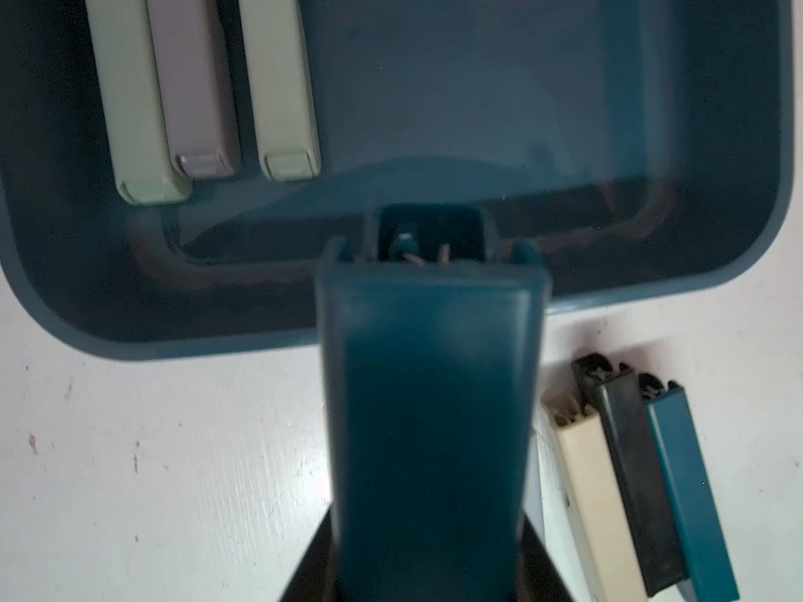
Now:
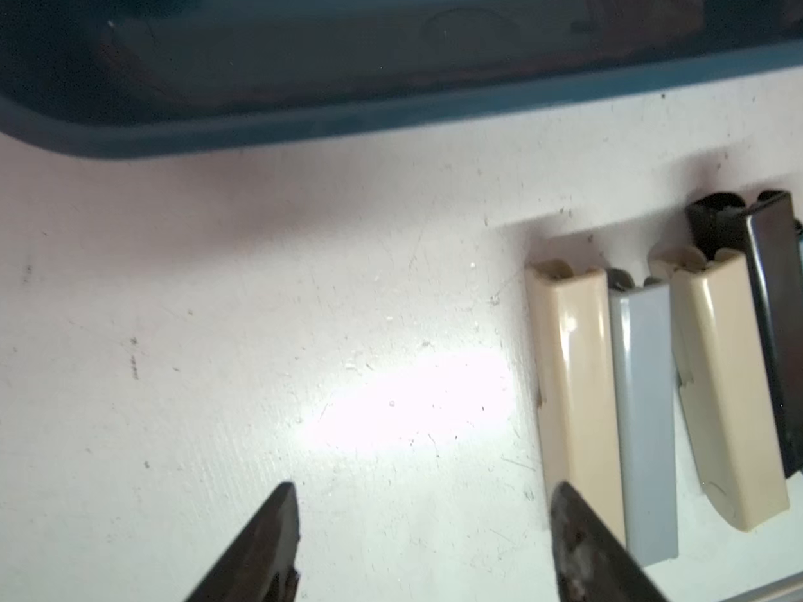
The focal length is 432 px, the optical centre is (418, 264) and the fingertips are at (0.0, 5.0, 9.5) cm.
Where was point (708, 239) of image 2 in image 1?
[582, 394]
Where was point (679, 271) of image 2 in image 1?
[555, 419]
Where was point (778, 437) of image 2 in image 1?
[638, 561]
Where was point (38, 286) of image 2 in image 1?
[74, 400]
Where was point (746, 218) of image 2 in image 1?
[600, 386]
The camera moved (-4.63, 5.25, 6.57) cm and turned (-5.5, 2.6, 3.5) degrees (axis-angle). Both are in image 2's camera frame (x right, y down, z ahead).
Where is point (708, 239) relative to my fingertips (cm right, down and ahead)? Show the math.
In image 1: (582, 394)
Lens distortion: small
Corrected for the turn = (582, 394) rotated by (5.5, -2.6, -3.5) degrees = (563, 339)
Parallax in x = 563 − 708 = -145 px
Pixels from centre = 563 − 418 = 145 px
Depth = (focal length × move right − pixels from centre × move ahead) ÷ parallax = (432 × (-4.63) − 145 × 6.57) ÷ (-145) = (-2000.16 − 952.65) ÷ (-145) = -2952.81 ÷ (-145) = 20.4 cm
Right of the camera = (x − centre x) × depth ÷ focal length = (708 − 418) × 20.4 ÷ 432 = 13.7 cm
Down from the camera = (y − centre y) × depth ÷ focal length = (239 − 264) × 20.4 ÷ 432 = -1.2 cm
From the fingertips = (right, down, depth) − fingertips = (13.7, -1.2, 20.4) − (0.0, 5.0, 9.5) = (13.7, -6.2, 10.9) cm
Is that point where the fingertips would close? no
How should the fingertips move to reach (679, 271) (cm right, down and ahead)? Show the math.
In image 1: (555, 419)
Lens distortion: small
Corrected for the turn = (555, 419) rotated by (5.5, -2.6, -3.5) degrees = (538, 364)
Parallax in x = 538 − 679 = -141 px
Pixels from centre = 538 − 418 = 120 px
Depth = (focal length × move right − pixels from centre × move ahead) ÷ parallax = (432 × (-4.63) − 120 × 6.57) ÷ (-141) = (-2000.16 − 788.4) ÷ (-141) = -2788.56 ÷ (-141) = 19.8 cm
Right of the camera = (x − centre x) × depth ÷ focal length = (679 − 418) × 19.8 ÷ 432 = 12.0 cm
Down from the camera = (y − centre y) × depth ÷ focal length = (271 − 264) × 19.8 ÷ 432 = 0.3 cm
From the fingertips = (right, down, depth) − fingertips = (12.0, 0.3, 19.8) − (0.0, 5.0, 9.5) = (12.0, -4.7, 10.3) cm
Is that point where the fingertips would close? no
